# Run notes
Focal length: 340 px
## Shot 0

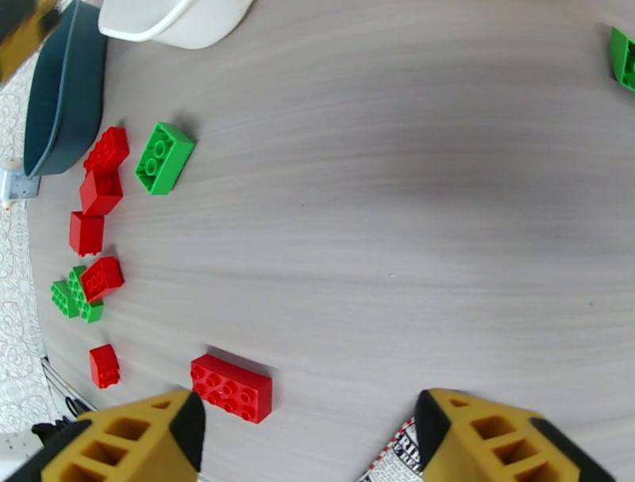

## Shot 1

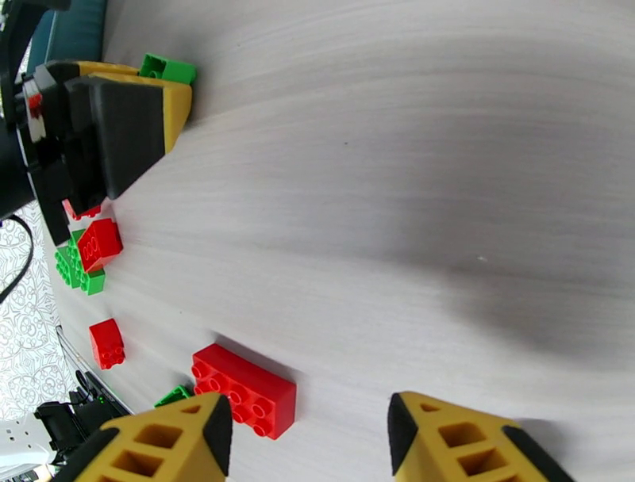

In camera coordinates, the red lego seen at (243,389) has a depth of 16 cm.
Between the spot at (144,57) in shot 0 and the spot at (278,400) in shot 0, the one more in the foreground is the spot at (278,400) in shot 0.
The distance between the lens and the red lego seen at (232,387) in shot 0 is 21 cm.
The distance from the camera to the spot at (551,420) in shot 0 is 14 cm.
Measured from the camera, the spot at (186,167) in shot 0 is 24 cm away.
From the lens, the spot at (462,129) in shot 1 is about 10 cm away.
